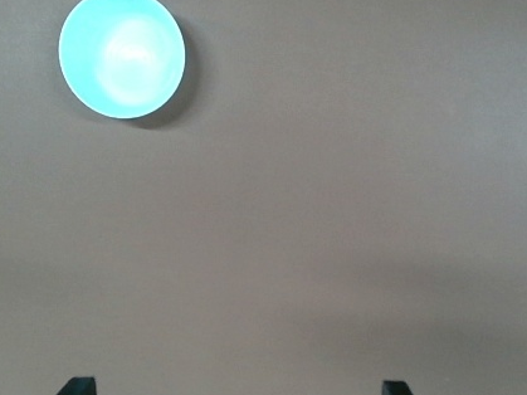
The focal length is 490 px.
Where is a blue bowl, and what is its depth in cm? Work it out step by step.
Position in the image: (120, 48)
Endpoints: (59, 54), (184, 54)
Span in the image = 184 - 59 = 125 px
True span: about 11.9 cm
Distance = focal length * true span / span in the image = 490 * 11.9 / 125 = 46.6 cm
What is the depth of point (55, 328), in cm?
55.2
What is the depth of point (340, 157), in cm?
52.5
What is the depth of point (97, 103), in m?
0.487
